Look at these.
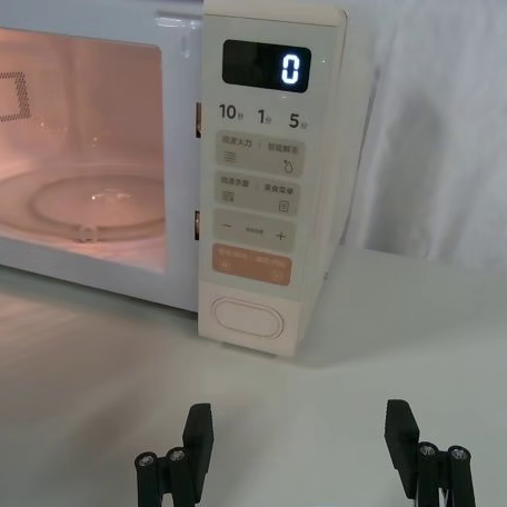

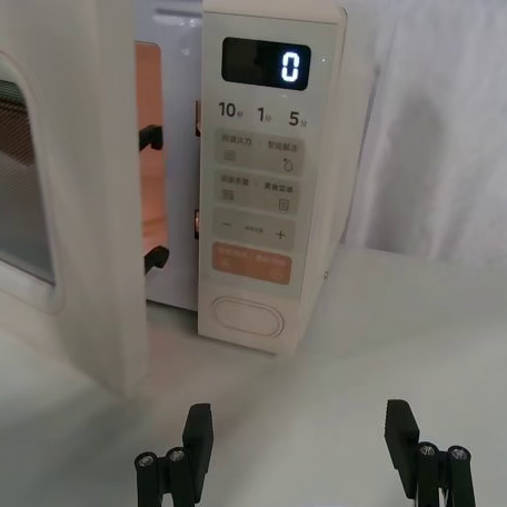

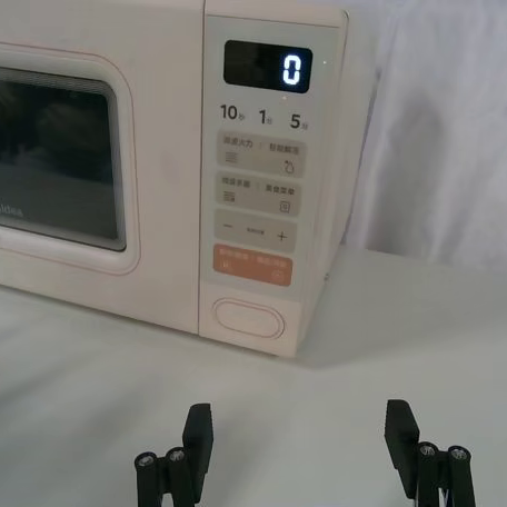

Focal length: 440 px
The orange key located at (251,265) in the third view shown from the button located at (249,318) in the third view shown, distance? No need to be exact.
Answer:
Around 47 mm.
